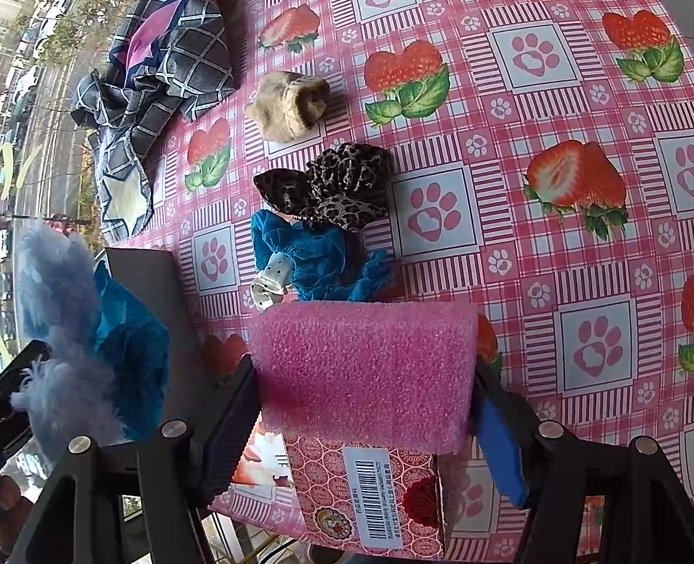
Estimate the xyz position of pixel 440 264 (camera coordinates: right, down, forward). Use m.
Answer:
(0.074, -0.014, 0.271)

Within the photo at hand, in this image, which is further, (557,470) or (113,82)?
(113,82)

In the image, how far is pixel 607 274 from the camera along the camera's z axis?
0.215 metres

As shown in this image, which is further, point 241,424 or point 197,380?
point 197,380

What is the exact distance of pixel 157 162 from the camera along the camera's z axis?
421 millimetres

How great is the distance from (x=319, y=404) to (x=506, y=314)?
0.201 metres

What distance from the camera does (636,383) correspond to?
20.2cm

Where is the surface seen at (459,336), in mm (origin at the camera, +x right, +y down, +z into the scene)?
(29, 14, 87)

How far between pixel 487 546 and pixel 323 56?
488 millimetres

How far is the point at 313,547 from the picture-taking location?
0.629m

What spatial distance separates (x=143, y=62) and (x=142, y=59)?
0.019 metres

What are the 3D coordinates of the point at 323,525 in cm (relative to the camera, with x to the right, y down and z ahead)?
(-1.4, 12.9, 15.2)

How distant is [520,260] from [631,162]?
131 mm

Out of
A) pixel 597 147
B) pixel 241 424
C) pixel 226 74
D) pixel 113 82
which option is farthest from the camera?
pixel 113 82

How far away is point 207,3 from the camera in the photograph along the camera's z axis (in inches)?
12.79

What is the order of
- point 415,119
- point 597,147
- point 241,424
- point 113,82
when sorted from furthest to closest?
point 113,82
point 415,119
point 597,147
point 241,424

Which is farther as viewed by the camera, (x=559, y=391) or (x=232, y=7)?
(x=232, y=7)

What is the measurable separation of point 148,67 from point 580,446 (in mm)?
505

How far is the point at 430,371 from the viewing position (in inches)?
3.49

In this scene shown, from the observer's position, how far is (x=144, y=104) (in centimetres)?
37.7

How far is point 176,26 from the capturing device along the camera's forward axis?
344mm

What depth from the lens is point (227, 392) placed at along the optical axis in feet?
0.306

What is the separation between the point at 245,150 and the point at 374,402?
1.089ft
